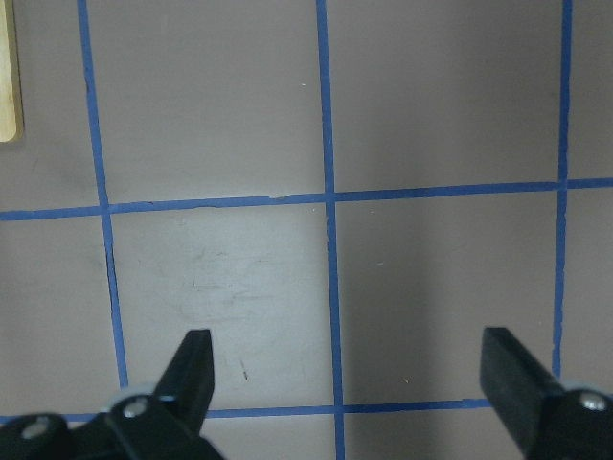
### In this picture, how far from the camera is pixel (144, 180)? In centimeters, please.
46.5cm.

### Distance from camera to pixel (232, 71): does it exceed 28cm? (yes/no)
Yes.

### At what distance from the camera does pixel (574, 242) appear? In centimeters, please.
46.7cm.

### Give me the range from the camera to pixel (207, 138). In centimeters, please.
45.7cm.

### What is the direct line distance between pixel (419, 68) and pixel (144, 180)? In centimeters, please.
30.1cm.

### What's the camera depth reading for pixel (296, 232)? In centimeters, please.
47.0cm.

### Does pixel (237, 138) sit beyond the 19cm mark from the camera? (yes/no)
Yes.

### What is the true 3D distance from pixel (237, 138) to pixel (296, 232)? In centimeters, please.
11.4cm.

